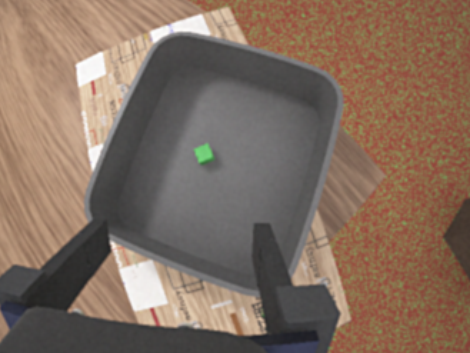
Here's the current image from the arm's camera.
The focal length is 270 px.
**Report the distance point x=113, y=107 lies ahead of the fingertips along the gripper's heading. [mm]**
Something like 223 millimetres.

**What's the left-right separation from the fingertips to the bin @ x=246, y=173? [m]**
Estimate: 0.055 metres right.

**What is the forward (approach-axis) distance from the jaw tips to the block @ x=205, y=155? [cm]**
That'd be 16.7 centimetres.

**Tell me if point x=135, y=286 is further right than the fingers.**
No.

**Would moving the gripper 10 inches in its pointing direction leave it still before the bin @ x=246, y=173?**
No.

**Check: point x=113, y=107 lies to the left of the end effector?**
Yes.

